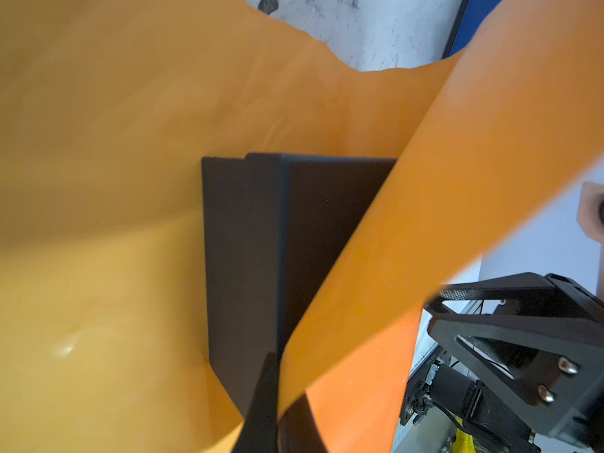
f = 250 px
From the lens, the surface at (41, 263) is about 99 millimeters away.
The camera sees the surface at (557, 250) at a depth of 562 millimeters.
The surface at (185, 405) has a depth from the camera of 161 millimeters.
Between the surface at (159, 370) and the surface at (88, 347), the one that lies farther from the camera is the surface at (159, 370).
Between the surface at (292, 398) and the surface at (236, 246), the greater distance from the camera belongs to the surface at (236, 246).
